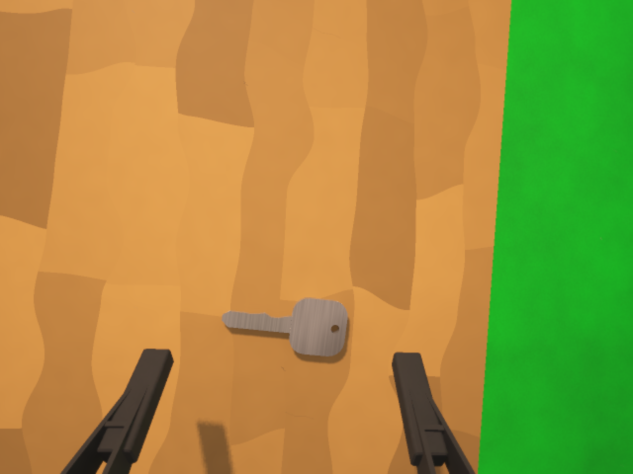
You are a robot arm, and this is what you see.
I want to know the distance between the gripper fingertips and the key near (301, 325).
~3.2 cm
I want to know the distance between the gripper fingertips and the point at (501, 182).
~13.6 cm
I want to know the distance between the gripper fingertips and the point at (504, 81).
~16.9 cm
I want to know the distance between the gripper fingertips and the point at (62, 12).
~17.3 cm
